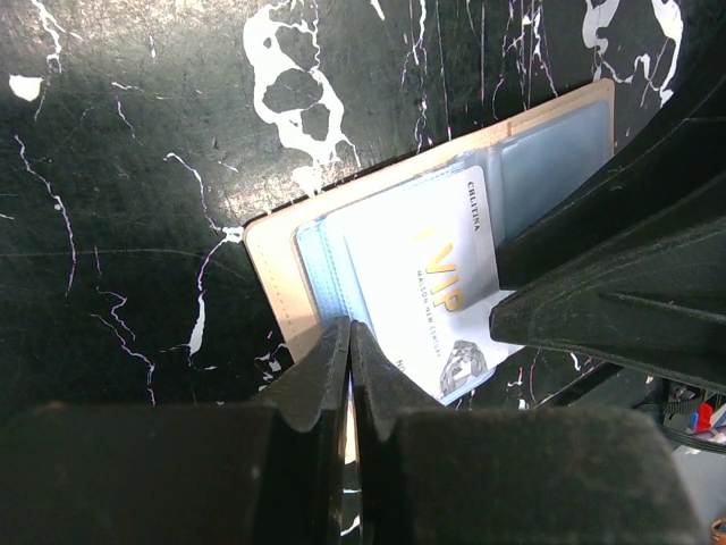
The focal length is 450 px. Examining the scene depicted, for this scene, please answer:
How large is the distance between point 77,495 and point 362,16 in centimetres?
13.3

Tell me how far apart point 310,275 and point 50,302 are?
0.071m

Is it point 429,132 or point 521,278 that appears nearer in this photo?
point 429,132

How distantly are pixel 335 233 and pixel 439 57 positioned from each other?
0.066 m

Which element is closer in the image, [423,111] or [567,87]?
[423,111]

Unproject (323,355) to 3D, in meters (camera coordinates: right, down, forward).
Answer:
(-0.007, 0.019, 0.105)

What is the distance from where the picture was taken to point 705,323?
133 millimetres

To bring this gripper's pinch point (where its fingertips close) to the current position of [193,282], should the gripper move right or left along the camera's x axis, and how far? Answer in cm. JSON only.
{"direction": "left", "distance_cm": 4.5}

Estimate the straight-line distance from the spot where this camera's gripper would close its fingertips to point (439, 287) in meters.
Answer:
0.039

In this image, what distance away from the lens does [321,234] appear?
140 mm

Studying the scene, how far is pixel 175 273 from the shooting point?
125 millimetres

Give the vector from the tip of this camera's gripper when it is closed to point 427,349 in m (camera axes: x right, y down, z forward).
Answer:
(0.030, 0.010, 0.022)

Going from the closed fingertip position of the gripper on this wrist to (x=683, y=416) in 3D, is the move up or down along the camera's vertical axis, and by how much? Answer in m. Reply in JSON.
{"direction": "down", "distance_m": 0.087}

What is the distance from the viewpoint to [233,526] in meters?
0.029

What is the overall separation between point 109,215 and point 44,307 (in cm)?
2.9

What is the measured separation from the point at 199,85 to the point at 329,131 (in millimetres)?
38

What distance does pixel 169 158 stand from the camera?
11.5cm

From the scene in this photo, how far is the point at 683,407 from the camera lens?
0.320m

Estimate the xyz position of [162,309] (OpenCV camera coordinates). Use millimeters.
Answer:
(-55, 9, 127)

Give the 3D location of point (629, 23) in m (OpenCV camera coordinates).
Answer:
(0.110, -0.102, 0.177)

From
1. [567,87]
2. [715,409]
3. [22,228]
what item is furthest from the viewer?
[715,409]

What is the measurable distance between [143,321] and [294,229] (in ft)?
0.167

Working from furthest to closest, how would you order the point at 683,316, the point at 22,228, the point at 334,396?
1. the point at 683,316
2. the point at 22,228
3. the point at 334,396

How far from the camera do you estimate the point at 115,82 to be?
10.4 centimetres

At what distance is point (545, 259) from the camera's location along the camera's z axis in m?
0.167

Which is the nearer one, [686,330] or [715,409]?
[686,330]

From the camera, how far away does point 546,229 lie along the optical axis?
0.160 m
